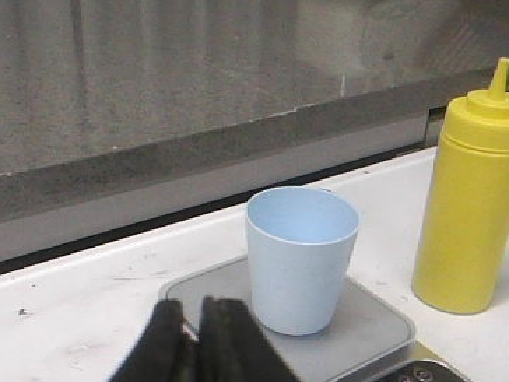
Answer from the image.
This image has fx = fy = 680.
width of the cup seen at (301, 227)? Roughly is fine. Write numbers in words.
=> Seven centimetres.
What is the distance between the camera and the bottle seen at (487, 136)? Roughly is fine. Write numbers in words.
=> Forty-nine centimetres.
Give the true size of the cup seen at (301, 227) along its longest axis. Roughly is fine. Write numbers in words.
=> Ten centimetres.
